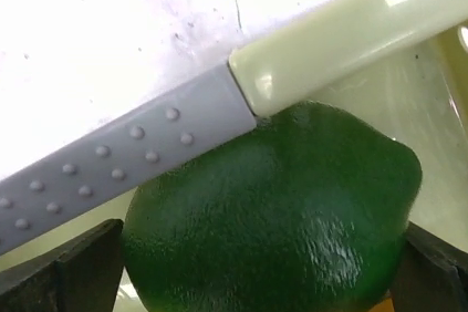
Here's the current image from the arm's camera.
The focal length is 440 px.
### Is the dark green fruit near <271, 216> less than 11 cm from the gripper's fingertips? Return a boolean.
True

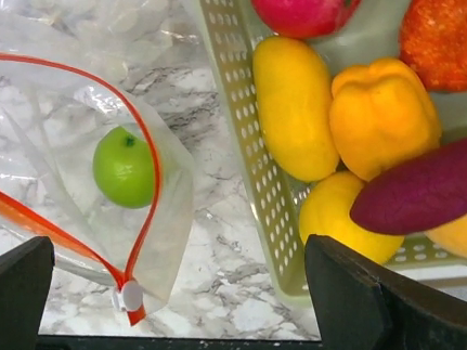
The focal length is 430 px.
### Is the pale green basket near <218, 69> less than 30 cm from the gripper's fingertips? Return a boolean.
True

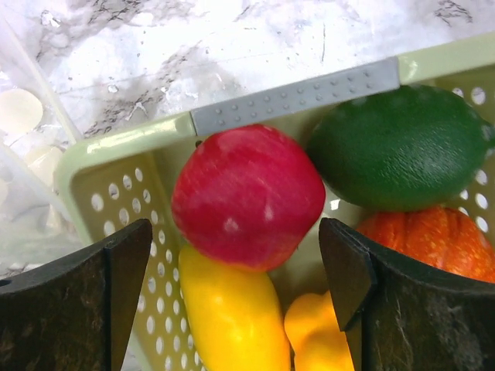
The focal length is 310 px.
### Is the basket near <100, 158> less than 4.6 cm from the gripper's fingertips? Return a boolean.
False

